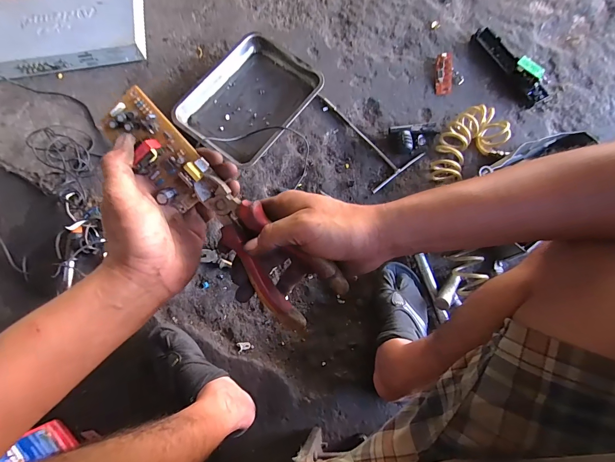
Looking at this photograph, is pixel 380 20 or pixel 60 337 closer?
pixel 60 337

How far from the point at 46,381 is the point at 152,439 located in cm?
18.7

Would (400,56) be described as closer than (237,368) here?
No

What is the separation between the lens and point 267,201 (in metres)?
0.311

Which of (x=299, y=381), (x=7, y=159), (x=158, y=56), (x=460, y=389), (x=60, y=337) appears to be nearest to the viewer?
(x=60, y=337)

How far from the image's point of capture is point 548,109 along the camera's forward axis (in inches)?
34.33

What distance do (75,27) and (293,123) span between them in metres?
0.648

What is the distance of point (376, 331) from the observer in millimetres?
723

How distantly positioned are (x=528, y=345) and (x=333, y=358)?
1.583ft

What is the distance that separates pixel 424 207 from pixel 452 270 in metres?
0.560

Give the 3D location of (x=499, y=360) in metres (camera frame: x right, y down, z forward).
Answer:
(0.187, 0.126, 0.315)

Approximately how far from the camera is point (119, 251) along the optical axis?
0.258 meters

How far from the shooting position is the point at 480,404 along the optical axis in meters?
0.324

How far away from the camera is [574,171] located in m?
0.248

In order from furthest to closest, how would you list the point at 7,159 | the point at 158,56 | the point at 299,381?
the point at 158,56, the point at 7,159, the point at 299,381

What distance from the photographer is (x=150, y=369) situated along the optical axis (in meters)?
0.686

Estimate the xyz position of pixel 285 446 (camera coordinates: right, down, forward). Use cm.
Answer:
(-4.8, 45.9, 68.7)

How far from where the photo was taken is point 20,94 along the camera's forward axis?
34.09 inches

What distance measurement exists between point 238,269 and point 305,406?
502 millimetres

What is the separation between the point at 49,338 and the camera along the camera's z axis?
233mm

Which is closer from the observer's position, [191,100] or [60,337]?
[60,337]

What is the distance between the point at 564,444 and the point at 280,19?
1.087 metres

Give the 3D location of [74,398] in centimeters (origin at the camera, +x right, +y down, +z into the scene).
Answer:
(-51.4, 37.0, 70.9)
